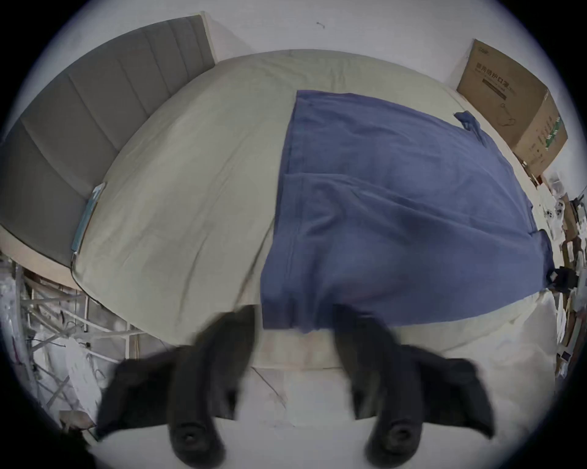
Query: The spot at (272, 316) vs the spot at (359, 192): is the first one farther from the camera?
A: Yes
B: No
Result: B
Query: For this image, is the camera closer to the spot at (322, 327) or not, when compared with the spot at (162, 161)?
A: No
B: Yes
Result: B
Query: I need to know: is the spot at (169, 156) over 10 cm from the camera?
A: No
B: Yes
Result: B
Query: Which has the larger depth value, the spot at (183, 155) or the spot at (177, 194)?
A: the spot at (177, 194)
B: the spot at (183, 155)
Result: B
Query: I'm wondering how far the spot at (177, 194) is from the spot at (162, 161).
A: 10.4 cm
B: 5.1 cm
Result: A
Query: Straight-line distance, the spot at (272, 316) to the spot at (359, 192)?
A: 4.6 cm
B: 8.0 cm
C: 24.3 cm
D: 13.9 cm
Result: D
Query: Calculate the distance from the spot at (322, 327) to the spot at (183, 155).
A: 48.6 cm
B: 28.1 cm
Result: B
